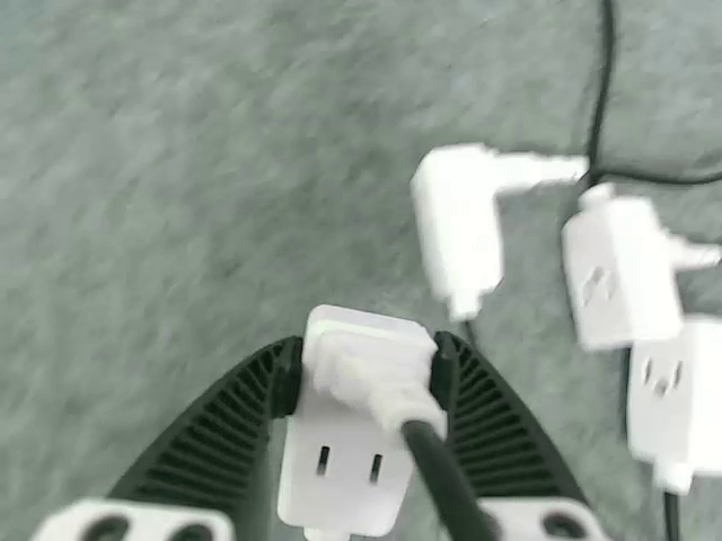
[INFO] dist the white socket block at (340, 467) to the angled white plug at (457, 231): 0.083m
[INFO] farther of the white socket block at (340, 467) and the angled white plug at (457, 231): the angled white plug
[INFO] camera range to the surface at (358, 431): 0.121m
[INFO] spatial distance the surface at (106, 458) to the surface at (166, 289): 0.060m
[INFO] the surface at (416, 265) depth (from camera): 0.191m
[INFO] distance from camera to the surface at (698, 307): 0.193m
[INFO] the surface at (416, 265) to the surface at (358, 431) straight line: 0.084m
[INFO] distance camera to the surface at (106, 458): 0.175m
